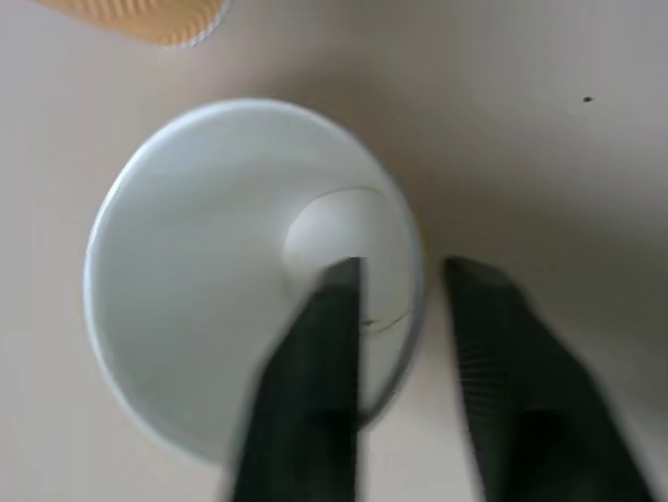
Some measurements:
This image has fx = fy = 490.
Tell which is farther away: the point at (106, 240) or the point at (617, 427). The point at (106, 240)
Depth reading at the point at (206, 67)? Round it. 8 in
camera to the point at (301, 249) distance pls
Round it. 7 in
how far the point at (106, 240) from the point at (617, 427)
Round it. 4 in
